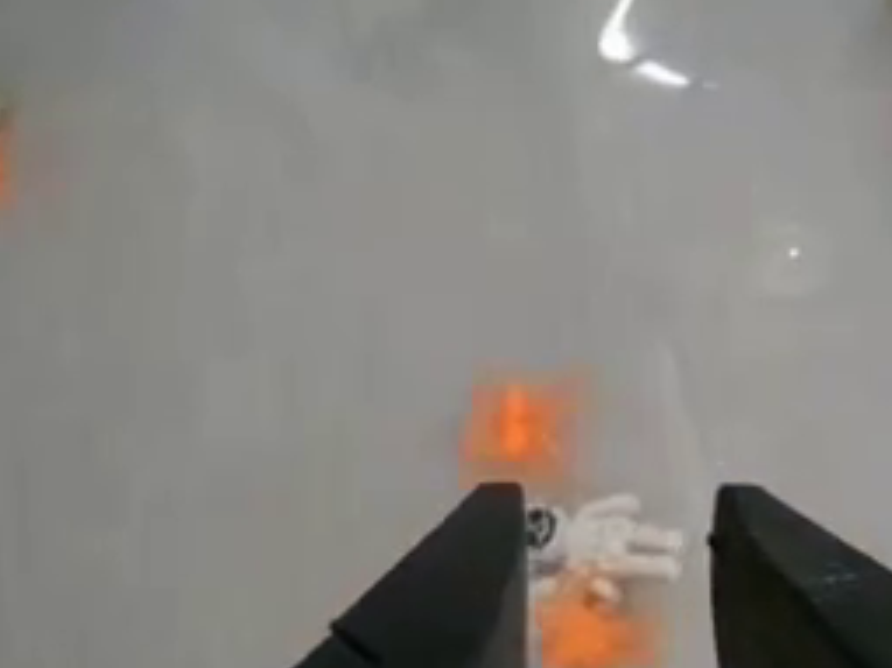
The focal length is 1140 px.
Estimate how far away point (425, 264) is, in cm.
27.0
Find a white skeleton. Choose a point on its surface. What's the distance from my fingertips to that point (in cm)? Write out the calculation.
Where the fingertips would meet: at (646, 550), depth ≈ 10.9 cm
White skeleton: at (599, 543), depth ≈ 22.4 cm
Ahead = object depth − fingertip depth = 22.4 − 10.9 = 11.5 cm
Right of the fingertips ≈ 0.2 cm
Down from the fingertips ≈ 1.8 cm
Straight-line distance = √(ahead² + right² + down²) = √(11.5² + 0.2² + 1.8²) = 11.6 cm
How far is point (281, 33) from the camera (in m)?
0.314
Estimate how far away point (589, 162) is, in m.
0.260
